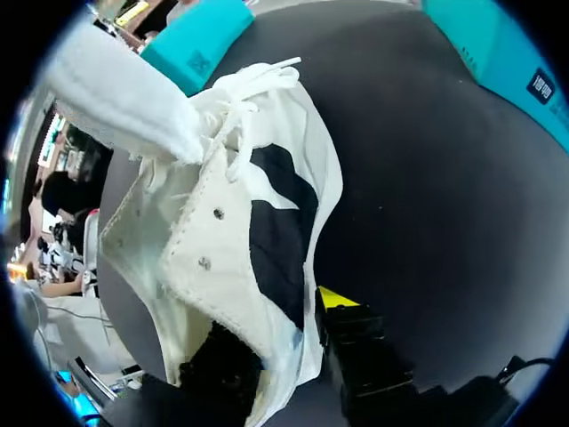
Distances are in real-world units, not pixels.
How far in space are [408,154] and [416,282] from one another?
10.1cm

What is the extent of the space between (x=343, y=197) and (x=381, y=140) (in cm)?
6.0

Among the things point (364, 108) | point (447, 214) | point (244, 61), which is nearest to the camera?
point (447, 214)

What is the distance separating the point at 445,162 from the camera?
0.374 feet

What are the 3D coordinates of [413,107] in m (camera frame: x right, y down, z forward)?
(0.110, -0.104, 0.127)

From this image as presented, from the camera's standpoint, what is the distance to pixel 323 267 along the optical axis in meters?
0.138

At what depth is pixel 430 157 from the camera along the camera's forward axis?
0.392 feet

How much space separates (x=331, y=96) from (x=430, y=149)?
10.6 centimetres

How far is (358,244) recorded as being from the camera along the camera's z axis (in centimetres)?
13.2

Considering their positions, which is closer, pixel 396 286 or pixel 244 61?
pixel 396 286

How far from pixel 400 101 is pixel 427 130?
0.125ft

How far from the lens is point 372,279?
0.412 feet

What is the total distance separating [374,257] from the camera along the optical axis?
0.127 metres

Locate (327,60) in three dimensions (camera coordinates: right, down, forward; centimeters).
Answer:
(3.7, -18.9, 16.3)

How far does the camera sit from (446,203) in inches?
4.40

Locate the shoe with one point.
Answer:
(241, 222)

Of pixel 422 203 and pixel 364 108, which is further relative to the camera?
pixel 364 108

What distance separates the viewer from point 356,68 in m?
0.150
